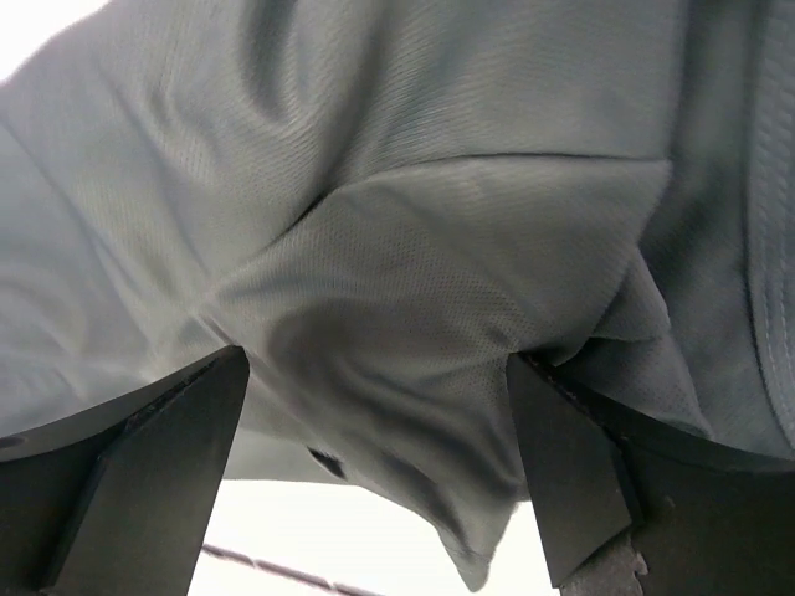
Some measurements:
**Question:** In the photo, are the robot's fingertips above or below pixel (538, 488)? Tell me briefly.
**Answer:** The robot's fingertips appear above pixel (538, 488) in the photo.

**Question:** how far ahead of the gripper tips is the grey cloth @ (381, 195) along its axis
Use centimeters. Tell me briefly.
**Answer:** About 2.2 centimetres, forward only.

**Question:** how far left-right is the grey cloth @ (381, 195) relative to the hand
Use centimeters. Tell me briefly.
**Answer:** About 0.2 centimetres right.

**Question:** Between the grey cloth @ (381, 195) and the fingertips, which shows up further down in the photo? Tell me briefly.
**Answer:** The fingertips are further down in the photo.

